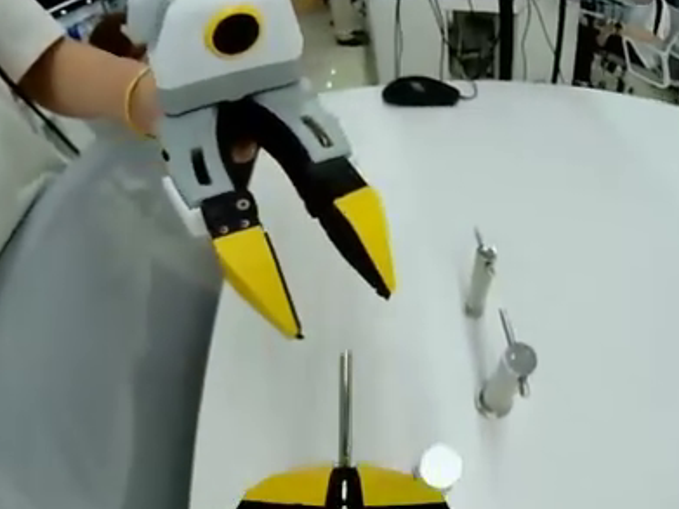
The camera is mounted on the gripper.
From where the picture was taken, the surface at (125, 277) is about 10.6 inches away.
The distance separating the surface at (209, 146) and the surface at (360, 313) is roughly 6.5 inches.
The surface at (177, 386) has a depth from the camera of 11.1 inches.
